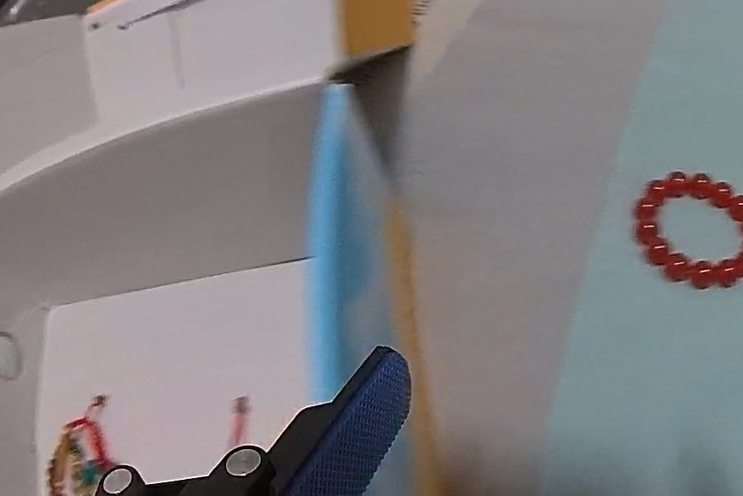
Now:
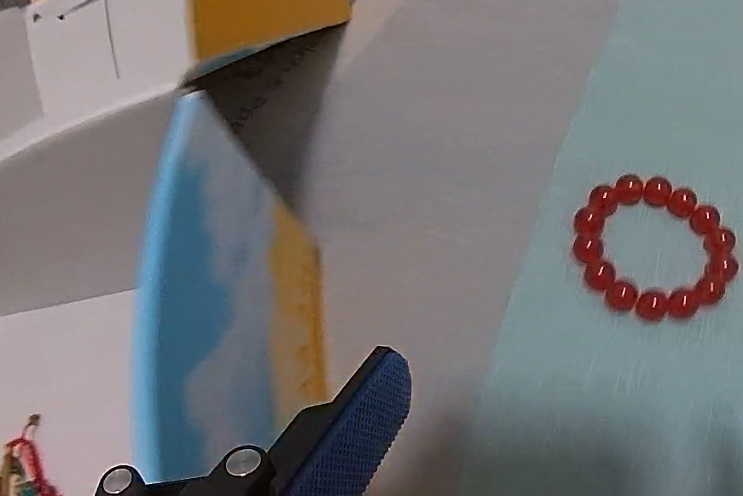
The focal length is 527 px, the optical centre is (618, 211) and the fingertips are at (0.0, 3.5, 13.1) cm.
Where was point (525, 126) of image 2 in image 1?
[585, 134]
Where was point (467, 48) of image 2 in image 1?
[528, 69]
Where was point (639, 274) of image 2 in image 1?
[689, 250]
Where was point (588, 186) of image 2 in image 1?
[642, 181]
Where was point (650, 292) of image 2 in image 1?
[699, 264]
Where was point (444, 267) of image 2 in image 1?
[525, 248]
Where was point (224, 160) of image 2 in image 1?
[359, 149]
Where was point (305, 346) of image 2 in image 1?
[408, 312]
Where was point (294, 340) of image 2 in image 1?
[401, 306]
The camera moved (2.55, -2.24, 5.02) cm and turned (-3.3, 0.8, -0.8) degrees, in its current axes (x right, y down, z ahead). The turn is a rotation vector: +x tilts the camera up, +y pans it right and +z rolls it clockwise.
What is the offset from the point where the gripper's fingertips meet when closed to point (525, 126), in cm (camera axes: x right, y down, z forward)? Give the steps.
Same point in image 1: (585, 134)
Lens distortion: small
Without the rotation = (585, 134) rotated by (3.3, -0.8, 0.8) degrees = (579, 102)
Disparity in x = 579 - 525 = 54 px
Pixels from centre = 579 - 618 = -39 px
Depth = (focal length * move right - pixels from centre * move ahead) / disparity = (527 * 2.55 - (-39) * 5.02) / 54 = (1343.85 - (-195.78)) / 54 = 1539.63 / 54 = 28.5 cm
Right of the camera: about -5.2 cm
Down from the camera: about -4.7 cm
Offset = (right, down, depth) - fingertips = (-5.2, -4.7, 28.5) - (0.0, 3.5, 13.1) = (-5.2, -8.2, 15.4) cm
If I closed now, would that point be between the fingertips? no
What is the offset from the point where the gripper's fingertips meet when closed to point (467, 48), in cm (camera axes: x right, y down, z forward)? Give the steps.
Same point in image 1: (528, 69)
Lens distortion: too large to triangulate
Depth: about 30.7 cm
Right of the camera: about -9.4 cm
Down from the camera: about -10.1 cm
Offset = (right, down, depth) - fingertips = (-9.4, -10.1, 30.7) - (0.0, 3.5, 13.1) = (-9.4, -13.6, 17.6) cm
If I closed now, would that point be between the fingertips? no
